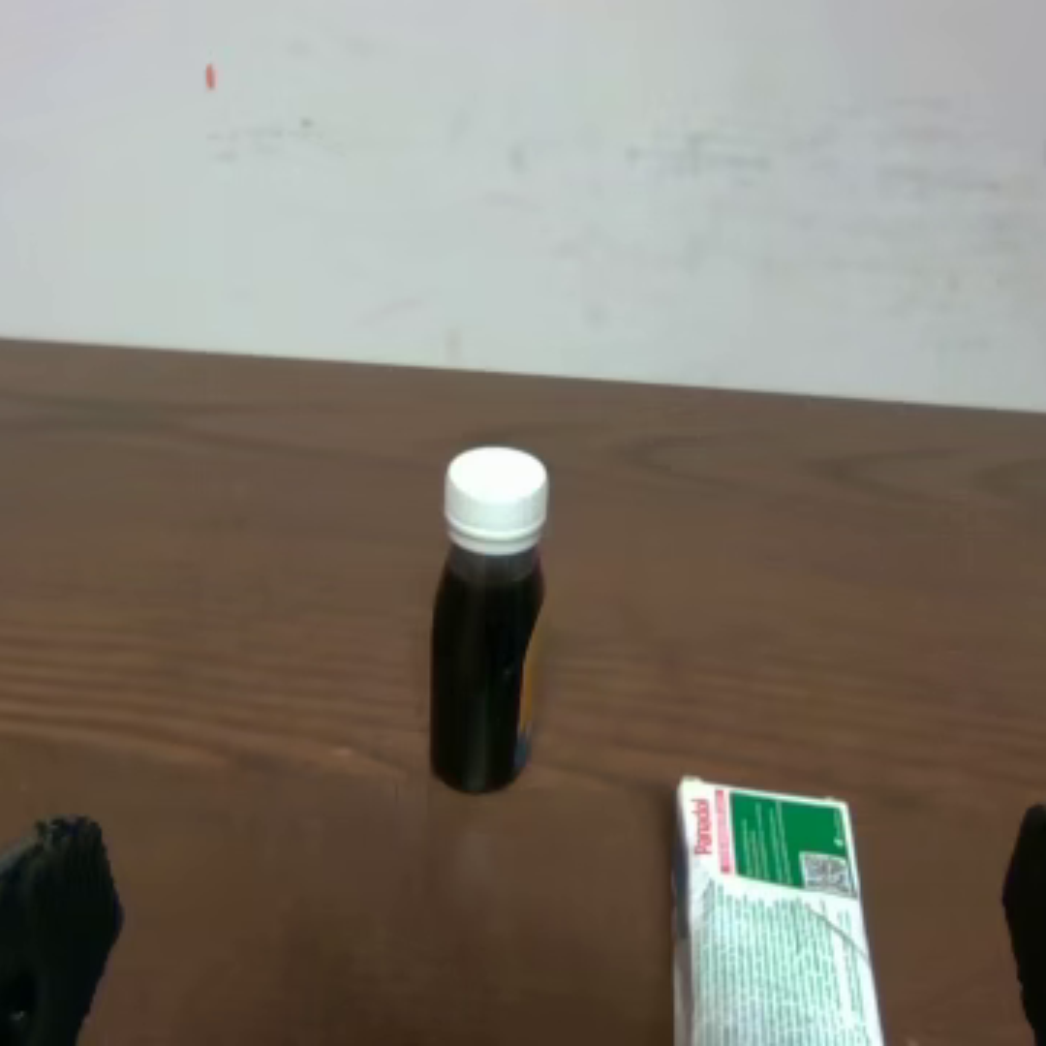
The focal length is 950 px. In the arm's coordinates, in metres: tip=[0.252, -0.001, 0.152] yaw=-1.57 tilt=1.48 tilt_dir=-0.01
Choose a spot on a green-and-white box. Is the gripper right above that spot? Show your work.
Green-and-white box: at (774, 971)
Where the gripper would land: below the image
Error right in the image ≈ 0.070 m
Error up in the image ≈ 0.077 m
Image right, in the arm's axes = (cos(yaw), sin(yaw)) = (cos(-1.57), sin(-1.57)) = (0.001, -1.000)
Image up, in the arm's axes = (-sin(yaw), cos(yaw)) = (1.000, 0.001)
Move = error right × image right + error up × image up = 0.070 × (0.001, -1.000) + 0.077 × (1.000, 0.001) = (0.077, -0.070) m
Goal = tip + move = (0.252, -0.001) + (0.077, -0.070) = (0.329, -0.071) m
Length of the move = √(0.077² + (-0.070)²) = 0.104 m
Lined up (within 0.02 m)? 0.104 ≥ 0.02, so no
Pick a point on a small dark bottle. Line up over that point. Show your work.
Small dark bottle: at (489, 599)
Where the gripper would land: below the image
Error right in the image ≈ -0.007 m
Error up in the image ≈ 0.163 m
Image right, in the arm's axes = (cos(yaw), sin(yaw)) = (cos(-1.57), sin(-1.57)) = (0.001, -1.000)
Image up, in the arm's axes = (-sin(yaw), cos(yaw)) = (1.000, 0.001)
Move = error right × image right + error up × image up = -0.007 × (0.001, -1.000) + 0.163 × (1.000, 0.001) = (0.163, 0.007) m
Goal = tip + move = (0.252, -0.001) + (0.163, 0.007) = (0.415, 0.006) m
Length of the move = √(0.163² + 0.007²) = 0.163 m
Lined up already (within 0.02 m)? 0.163 ≥ 0.02, so no
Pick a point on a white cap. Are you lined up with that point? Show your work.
White cap: at (489, 504)
Where the gripper would land: below the image
Error right in the image ≈ -0.009 m
Error up in the image ≈ 0.167 m
Image right, in the arm's axes = (cos(yaw), sin(yaw)) = (cos(-1.57), sin(-1.57)) = (0.001, -1.000)
Image up, in the arm's axes = (-sin(yaw), cos(yaw)) = (1.000, 0.001)
Move = error right × image right + error up × image up = -0.009 × (0.001, -1.000) + 0.167 × (1.000, 0.001) = (0.167, 0.009) m
Goal = tip + move = (0.252, -0.001) + (0.167, 0.009) = (0.419, 0.008) m
Length of the move = √(0.167² + 0.009²) = 0.167 m
Lined up (within 0.02 m)? 0.167 ≥ 0.02, so no
